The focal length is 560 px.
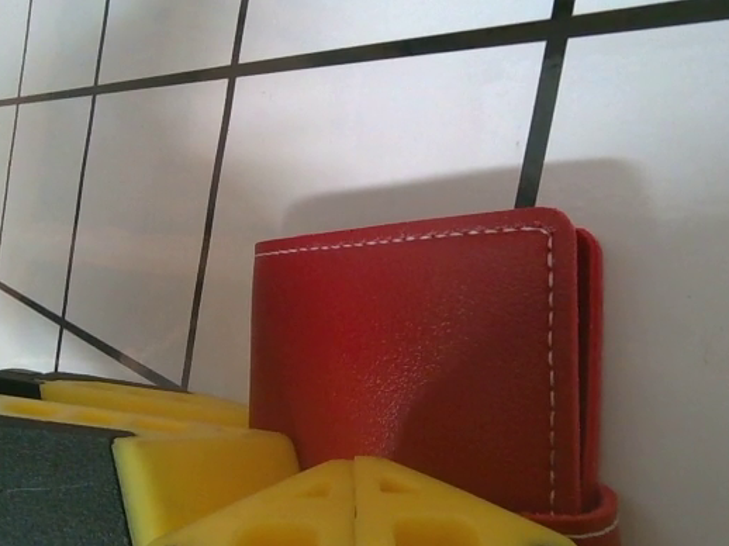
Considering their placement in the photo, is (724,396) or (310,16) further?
(310,16)

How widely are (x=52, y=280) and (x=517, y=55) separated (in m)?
0.22

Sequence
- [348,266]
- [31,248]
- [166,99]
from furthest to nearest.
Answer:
[31,248] > [166,99] > [348,266]

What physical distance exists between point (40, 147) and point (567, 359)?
275mm

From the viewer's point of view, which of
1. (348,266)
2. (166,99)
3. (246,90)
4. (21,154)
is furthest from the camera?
(21,154)

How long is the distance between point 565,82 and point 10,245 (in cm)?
29.2

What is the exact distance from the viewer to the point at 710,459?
81mm

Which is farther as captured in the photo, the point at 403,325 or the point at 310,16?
the point at 310,16

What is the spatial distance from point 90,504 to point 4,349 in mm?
242

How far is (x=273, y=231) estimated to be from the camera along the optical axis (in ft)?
0.49

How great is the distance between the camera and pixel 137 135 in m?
0.20

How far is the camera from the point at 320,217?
0.14 m

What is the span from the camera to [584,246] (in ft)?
0.30

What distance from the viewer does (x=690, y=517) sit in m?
0.08

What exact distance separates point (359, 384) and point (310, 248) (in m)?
0.03

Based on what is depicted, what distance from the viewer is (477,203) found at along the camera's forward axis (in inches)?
4.30

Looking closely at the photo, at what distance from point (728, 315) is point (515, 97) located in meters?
0.05

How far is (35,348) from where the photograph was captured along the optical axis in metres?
0.25

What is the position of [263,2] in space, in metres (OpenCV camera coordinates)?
(-0.029, -0.077, 0.159)

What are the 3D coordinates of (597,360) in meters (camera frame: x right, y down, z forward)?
(0.037, 0.014, 0.090)

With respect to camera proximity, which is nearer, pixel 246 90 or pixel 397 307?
pixel 397 307

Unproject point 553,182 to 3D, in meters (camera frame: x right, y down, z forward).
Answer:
(0.033, -0.016, 0.100)

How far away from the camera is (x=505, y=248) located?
0.288 ft
